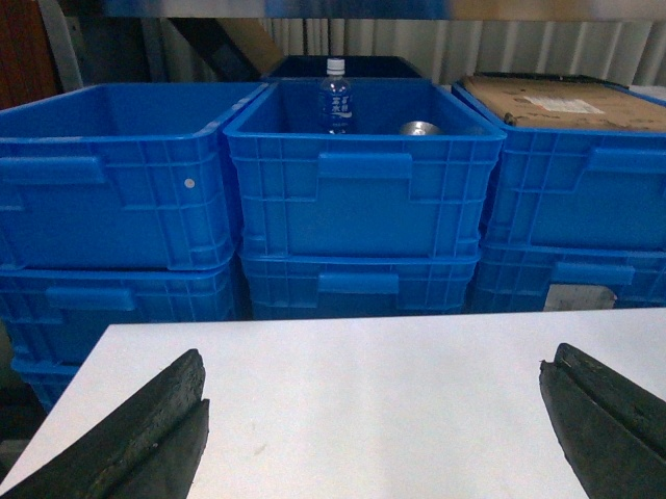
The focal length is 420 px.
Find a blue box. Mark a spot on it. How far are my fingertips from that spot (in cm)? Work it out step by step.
Where the fingertips would meet: pixel (379, 355), depth ≈ 10.0 cm
Blue box: pixel (376, 191), depth ≈ 48.7 cm
Forward = object depth − fingertip depth = 48.7 − 10.0 = 38.7 cm
Right of the fingertips ≈ 3.0 cm
Down from the fingertips ≈ -10.2 cm
Straight-line distance = √(forward² + right² + down²) = √(38.7² + 3.0² + (-10.2)²) = 40.1 cm
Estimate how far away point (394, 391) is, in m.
0.418
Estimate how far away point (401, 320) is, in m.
0.509
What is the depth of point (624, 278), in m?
0.562
